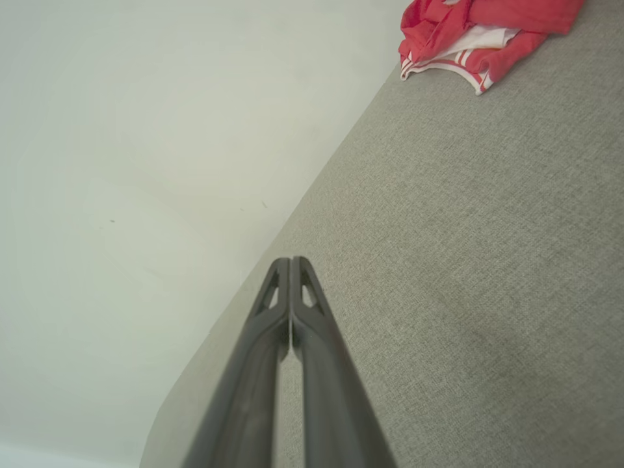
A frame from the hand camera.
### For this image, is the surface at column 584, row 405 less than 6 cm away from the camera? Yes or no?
No

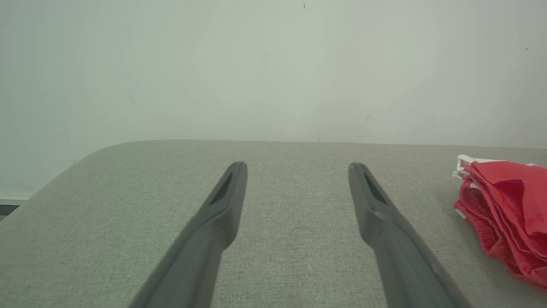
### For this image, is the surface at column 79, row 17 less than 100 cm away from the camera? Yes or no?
Yes

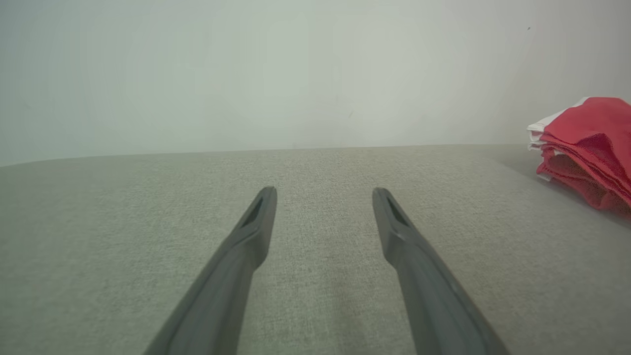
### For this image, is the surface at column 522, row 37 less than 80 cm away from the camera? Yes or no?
Yes

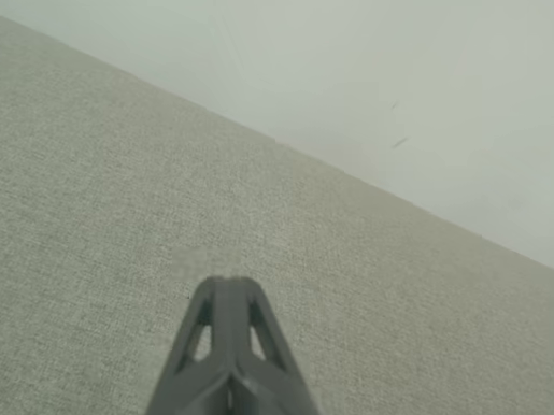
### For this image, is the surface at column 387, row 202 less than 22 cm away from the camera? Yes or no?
No

